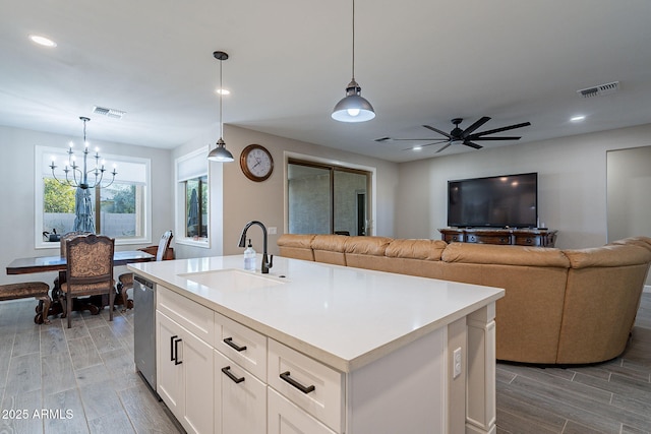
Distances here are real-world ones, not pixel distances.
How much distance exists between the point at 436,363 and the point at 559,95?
12.4ft

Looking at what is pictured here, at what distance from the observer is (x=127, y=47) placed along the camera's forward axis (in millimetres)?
2486

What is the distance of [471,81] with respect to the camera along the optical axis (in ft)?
10.4

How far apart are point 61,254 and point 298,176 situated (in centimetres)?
376

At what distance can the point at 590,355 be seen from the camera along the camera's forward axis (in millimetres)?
2484

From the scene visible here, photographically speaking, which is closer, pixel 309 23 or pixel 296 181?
pixel 309 23

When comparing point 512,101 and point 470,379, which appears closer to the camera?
point 470,379

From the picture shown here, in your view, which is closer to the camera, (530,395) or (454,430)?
(454,430)

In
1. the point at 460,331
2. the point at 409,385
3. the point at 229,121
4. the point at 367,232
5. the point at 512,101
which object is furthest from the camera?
the point at 367,232

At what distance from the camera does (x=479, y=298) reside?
140 centimetres

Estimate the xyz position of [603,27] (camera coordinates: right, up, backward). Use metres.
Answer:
(2.05, 1.39, -2.26)

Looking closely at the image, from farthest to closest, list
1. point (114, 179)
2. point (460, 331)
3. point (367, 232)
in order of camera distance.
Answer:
point (367, 232), point (114, 179), point (460, 331)

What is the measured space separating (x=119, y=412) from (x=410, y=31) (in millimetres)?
3326

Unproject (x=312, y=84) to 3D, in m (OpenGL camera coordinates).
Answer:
(-0.13, 1.39, -3.22)

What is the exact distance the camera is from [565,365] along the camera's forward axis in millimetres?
2492

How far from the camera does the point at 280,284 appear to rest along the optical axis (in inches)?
68.3

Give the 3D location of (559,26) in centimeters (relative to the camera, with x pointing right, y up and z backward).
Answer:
(172, 139, -225)

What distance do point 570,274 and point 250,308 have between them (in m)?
2.38

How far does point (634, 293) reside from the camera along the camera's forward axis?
2.59 metres

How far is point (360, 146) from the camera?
6023mm

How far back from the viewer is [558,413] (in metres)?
1.94

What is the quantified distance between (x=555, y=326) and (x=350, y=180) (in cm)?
480

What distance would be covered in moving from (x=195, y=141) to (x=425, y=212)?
510 centimetres
